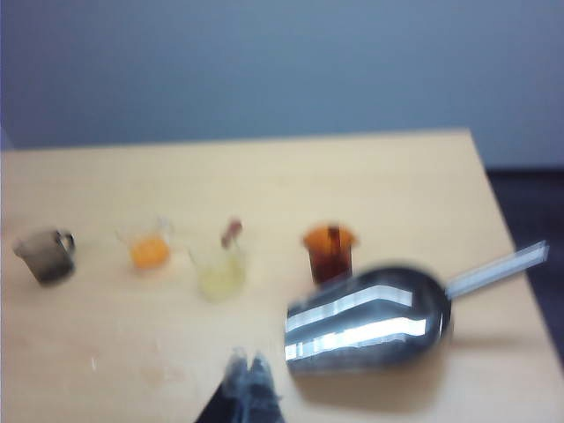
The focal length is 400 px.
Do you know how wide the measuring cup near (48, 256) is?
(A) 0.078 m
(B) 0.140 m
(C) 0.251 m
(A) 0.078 m
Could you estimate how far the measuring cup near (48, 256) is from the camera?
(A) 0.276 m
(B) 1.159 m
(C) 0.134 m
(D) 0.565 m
(D) 0.565 m
